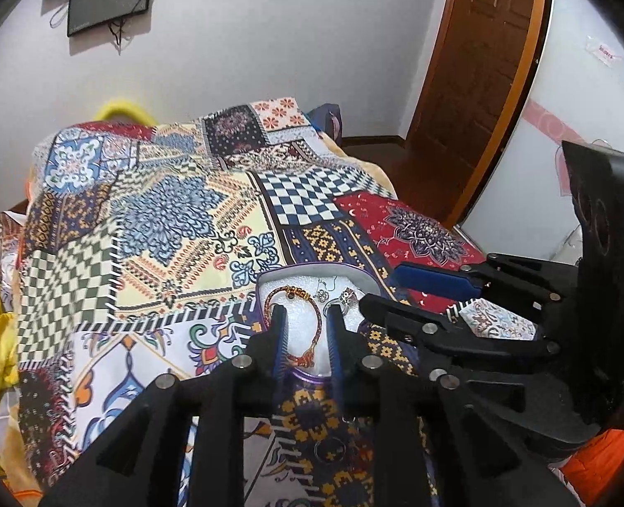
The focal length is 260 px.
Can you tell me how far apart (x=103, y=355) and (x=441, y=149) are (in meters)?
2.02

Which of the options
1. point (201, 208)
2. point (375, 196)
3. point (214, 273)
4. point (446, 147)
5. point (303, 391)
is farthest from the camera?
point (446, 147)

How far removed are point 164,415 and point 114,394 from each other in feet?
0.41

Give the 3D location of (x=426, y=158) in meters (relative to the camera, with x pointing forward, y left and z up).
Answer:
(1.757, -0.898, 0.739)

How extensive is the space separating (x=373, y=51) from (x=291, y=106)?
103.2 centimetres

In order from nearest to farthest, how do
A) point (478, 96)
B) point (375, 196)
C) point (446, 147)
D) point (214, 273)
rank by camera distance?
point (214, 273) < point (375, 196) < point (478, 96) < point (446, 147)

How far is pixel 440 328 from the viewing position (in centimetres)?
10.5

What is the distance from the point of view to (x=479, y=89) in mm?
1109

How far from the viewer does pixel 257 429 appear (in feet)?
0.45

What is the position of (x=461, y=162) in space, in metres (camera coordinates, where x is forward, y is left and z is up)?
(1.453, -1.033, 0.619)

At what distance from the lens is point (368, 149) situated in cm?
177.4

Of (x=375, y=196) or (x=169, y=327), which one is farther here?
(x=375, y=196)

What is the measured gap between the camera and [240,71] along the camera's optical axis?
91.3cm

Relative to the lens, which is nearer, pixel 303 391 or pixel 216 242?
pixel 303 391

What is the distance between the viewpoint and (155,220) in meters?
0.22

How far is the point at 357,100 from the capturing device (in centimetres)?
138.7

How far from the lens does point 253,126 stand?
553mm

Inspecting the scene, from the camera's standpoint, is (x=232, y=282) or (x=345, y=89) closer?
(x=232, y=282)

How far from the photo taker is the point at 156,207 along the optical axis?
23.0 centimetres

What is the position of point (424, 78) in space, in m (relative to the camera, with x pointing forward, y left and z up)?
(1.441, -0.849, 1.310)

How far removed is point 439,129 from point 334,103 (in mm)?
842

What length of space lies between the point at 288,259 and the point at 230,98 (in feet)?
3.68

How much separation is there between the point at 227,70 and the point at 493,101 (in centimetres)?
151.3
